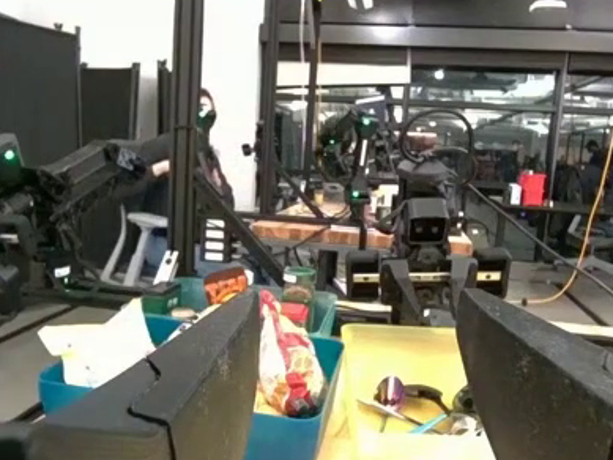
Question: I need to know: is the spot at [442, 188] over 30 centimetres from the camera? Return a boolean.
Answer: true

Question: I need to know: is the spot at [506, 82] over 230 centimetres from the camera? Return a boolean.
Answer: true

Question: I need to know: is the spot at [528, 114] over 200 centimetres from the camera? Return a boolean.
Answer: true

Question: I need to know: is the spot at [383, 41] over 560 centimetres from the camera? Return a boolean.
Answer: false

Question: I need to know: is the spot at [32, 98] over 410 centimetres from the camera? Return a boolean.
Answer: false

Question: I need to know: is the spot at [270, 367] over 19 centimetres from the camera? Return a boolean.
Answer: true

